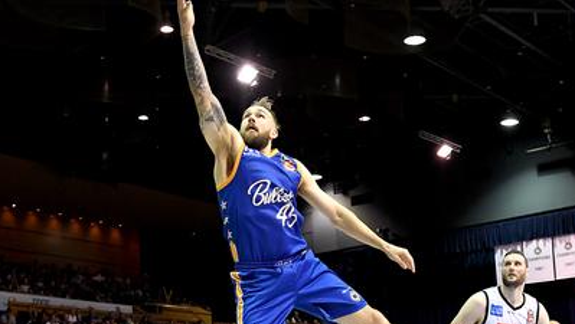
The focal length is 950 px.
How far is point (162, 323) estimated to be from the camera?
2702 cm

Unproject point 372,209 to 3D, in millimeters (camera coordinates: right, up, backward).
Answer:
(2790, -1561, -31195)

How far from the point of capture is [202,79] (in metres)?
6.19

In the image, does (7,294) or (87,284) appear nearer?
(7,294)

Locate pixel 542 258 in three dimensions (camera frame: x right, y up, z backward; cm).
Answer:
(719, -272, -2681)

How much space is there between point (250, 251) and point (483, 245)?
23.4 meters

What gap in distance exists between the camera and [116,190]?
31455 millimetres

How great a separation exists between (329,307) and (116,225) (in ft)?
100

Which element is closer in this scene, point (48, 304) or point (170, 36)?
point (170, 36)

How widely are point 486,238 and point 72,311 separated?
1224 cm

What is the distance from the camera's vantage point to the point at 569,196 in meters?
27.1

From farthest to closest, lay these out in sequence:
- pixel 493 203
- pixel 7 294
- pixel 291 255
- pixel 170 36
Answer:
pixel 493 203
pixel 7 294
pixel 170 36
pixel 291 255

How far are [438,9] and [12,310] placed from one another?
42.4 ft

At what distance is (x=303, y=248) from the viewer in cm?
616

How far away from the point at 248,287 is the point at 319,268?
491 mm

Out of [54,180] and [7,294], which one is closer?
[7,294]

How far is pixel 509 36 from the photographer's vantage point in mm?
22249

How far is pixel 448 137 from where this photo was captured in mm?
28713

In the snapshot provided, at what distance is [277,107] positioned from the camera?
2221cm

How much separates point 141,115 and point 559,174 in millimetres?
12064

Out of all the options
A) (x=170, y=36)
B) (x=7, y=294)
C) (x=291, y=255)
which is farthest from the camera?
(x=7, y=294)

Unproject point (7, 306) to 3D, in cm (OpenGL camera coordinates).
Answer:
(-703, -362, -2381)

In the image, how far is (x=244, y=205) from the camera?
239 inches
